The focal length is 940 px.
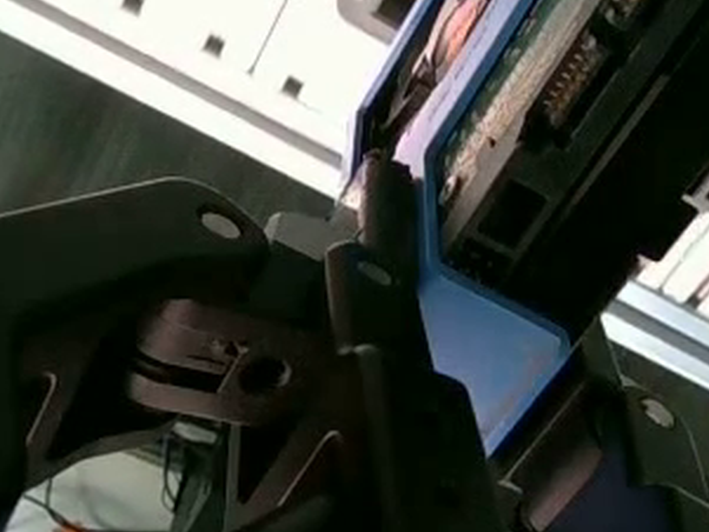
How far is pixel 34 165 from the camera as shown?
1.348 meters

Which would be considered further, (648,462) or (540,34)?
(540,34)

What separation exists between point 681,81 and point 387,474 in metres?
0.067

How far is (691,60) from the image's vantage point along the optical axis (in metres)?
0.117

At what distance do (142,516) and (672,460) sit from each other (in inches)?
57.70

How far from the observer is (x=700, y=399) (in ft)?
4.942

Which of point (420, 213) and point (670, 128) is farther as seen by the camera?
point (420, 213)

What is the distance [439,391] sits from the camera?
0.099 m

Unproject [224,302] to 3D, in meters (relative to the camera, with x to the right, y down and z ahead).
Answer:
(-0.015, 0.004, 0.109)

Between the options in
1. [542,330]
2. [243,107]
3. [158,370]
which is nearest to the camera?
[158,370]

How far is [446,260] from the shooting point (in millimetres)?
135

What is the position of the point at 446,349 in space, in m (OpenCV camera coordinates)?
(0.013, 0.012, 0.134)

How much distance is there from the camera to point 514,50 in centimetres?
15.0

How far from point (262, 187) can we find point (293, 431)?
1249mm

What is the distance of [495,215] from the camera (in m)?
0.130

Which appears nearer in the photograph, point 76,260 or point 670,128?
point 76,260

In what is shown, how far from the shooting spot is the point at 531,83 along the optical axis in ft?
0.432

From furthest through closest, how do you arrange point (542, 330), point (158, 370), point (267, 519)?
point (542, 330), point (158, 370), point (267, 519)

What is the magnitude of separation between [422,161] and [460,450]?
79 mm

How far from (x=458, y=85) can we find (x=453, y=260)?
0.139 feet

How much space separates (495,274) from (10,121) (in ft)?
4.252

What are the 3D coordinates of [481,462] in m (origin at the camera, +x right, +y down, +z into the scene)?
(0.013, 0.020, 0.092)

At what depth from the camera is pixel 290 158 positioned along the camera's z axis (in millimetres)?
461
